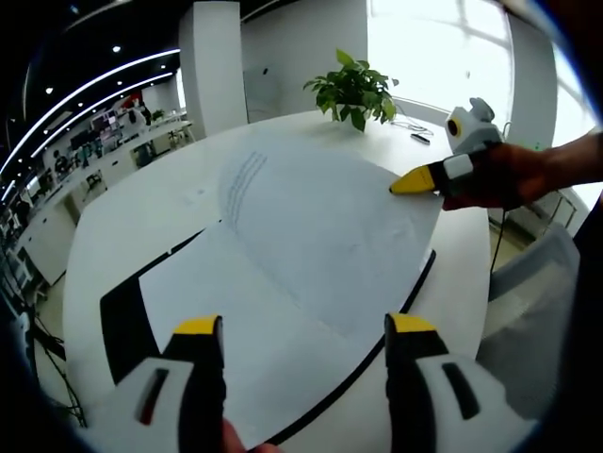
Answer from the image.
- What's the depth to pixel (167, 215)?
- Around 36.4 centimeters.
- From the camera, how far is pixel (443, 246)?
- Roughly 27.2 centimeters.
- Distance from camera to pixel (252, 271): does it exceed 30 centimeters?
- no
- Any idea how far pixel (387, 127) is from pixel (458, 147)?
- I'd say 89.5 centimeters.
